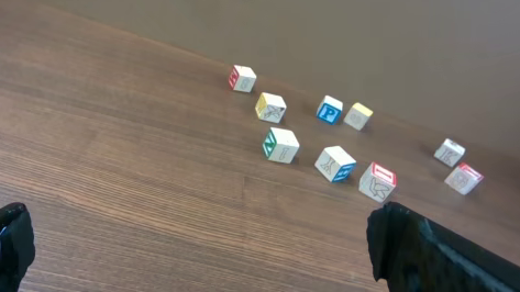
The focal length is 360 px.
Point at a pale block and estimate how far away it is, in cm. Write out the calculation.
Location: (464, 177)
Edge pixels: (456, 189), (472, 168)
Size in the image = √((472 − 456)² + (189 − 168)²) = 26 px
Physical size ≈ 3.8 cm
Depth = focal length × physical size / size in the image = 360 × 3.8 / 26 = 52.6 cm
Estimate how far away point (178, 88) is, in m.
0.506
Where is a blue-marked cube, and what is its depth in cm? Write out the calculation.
Location: (334, 165)
Edge pixels: (322, 152), (347, 175)
Size in the image = √((347 − 322)² + (175 − 152)²) = 34 px
Physical size ≈ 4.0 cm
Depth = focal length × physical size / size in the image = 360 × 4.0 / 34 = 42.4 cm
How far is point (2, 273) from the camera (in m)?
0.082
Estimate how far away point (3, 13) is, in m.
0.525
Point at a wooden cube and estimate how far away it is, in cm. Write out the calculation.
Location: (280, 145)
Edge pixels: (264, 142), (298, 149)
Size in the image = √((298 − 264)² + (149 − 142)²) = 35 px
Physical size ≈ 4.0 cm
Depth = focal length × physical size / size in the image = 360 × 4.0 / 35 = 41.1 cm
